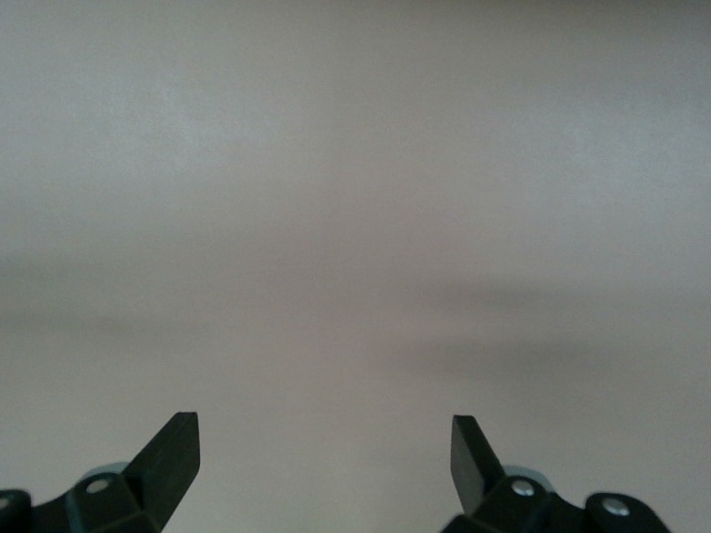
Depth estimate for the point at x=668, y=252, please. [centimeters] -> 53.8
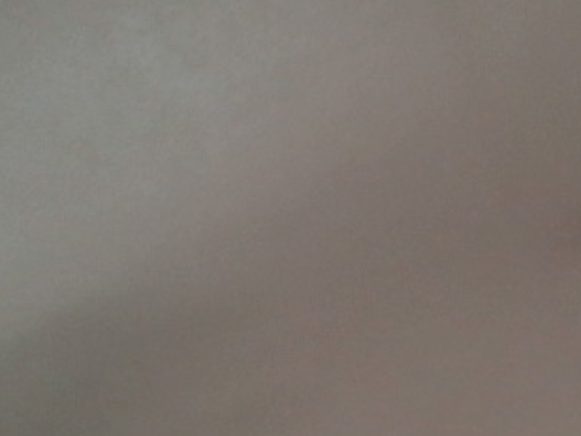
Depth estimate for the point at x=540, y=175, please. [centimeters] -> 48.4
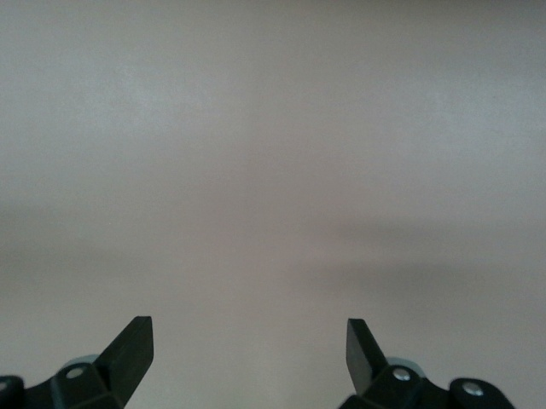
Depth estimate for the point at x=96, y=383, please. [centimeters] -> 10.4
